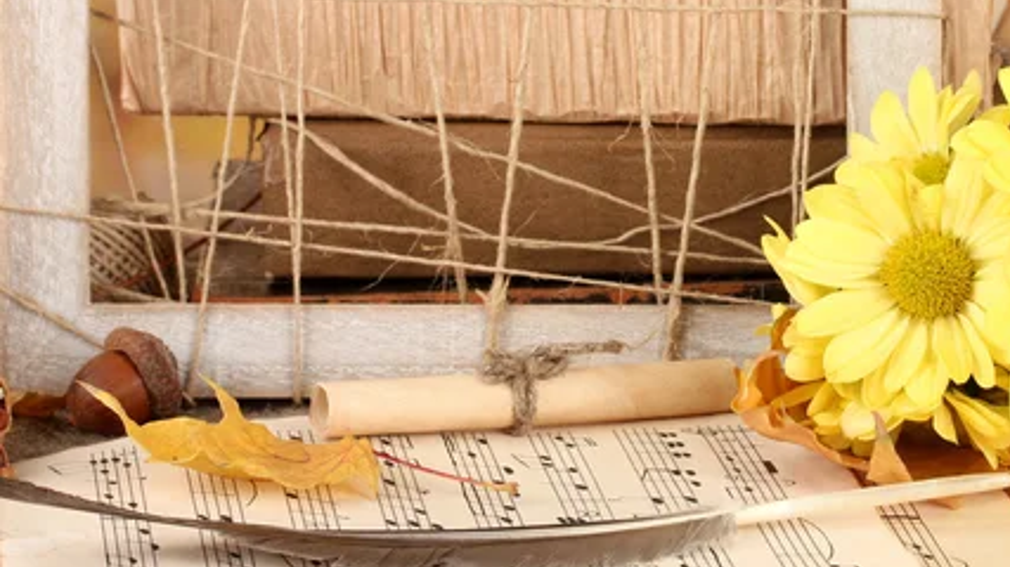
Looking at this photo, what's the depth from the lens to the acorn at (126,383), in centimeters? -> roughly 79.7 centimeters
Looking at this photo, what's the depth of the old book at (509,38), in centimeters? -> roughly 85.3 centimeters
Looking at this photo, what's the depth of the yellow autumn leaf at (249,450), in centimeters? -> roughly 74.3 centimeters
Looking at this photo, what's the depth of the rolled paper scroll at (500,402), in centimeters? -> roughly 78.9 centimeters
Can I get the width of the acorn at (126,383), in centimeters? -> roughly 2.4 centimeters
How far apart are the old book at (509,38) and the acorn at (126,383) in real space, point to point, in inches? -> roughly 5.6 inches
